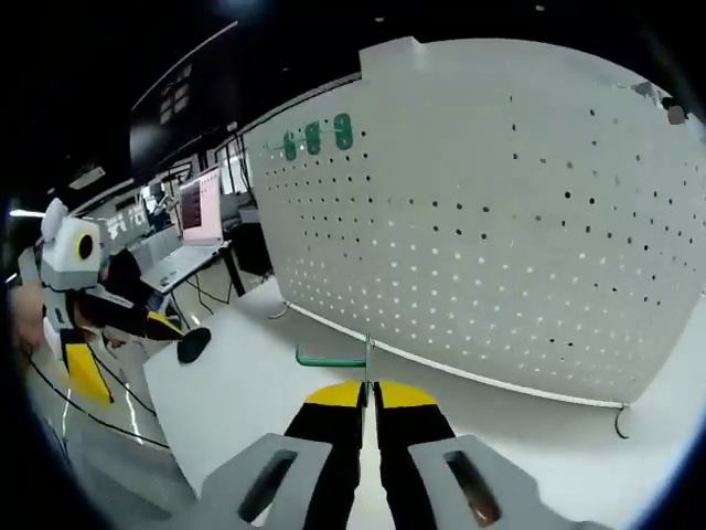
Hey, which is nearer the camera, the point at (542, 182) or the point at (462, 336)?
Answer:
point at (542, 182)
How big is the depth gap between the point at (301, 231) and the point at (350, 181)? Give it in inches. Digits only.
Answer:
3.7
How far is the point at (542, 182) to the point at (514, 340)? Give it in inches. Digits only.
Answer:
6.9
Judging from the image, how far is the point at (301, 231) from the point at (462, 336)? Give it in inches. Digits only.
Answer:
11.0
Measure the straight-line distance from the point at (350, 181) to the point at (424, 368). Give it in inches. Digits only.
Answer:
10.9
Given the point at (424, 368) and the point at (522, 412), return the one farther from the camera.
Answer:
point at (424, 368)
